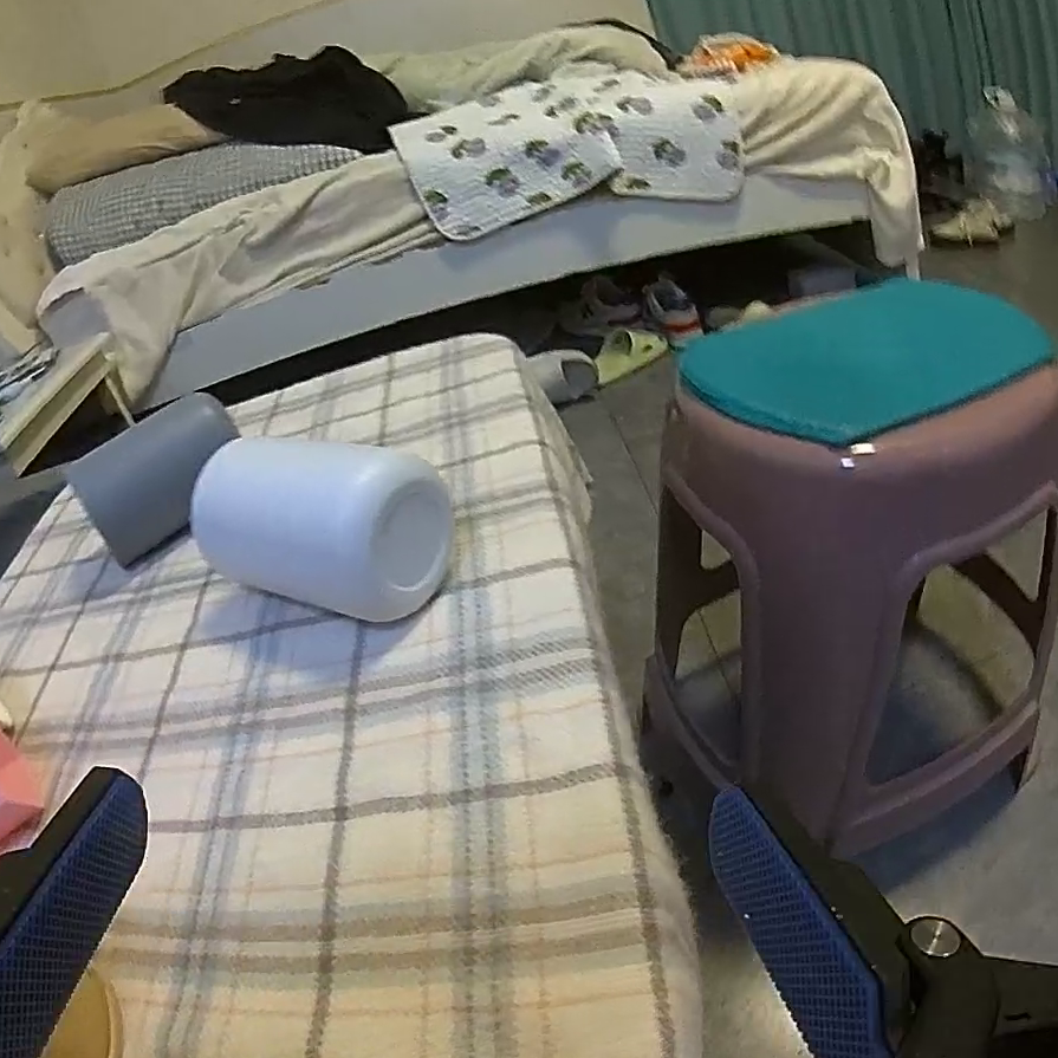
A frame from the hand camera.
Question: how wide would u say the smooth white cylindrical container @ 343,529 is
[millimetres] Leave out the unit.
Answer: 66

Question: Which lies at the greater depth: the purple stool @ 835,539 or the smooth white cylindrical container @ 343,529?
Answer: purple stool

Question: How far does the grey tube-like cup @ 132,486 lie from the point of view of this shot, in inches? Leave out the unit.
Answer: 15.3

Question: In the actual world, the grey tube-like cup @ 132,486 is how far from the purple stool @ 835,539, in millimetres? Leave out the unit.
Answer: 417

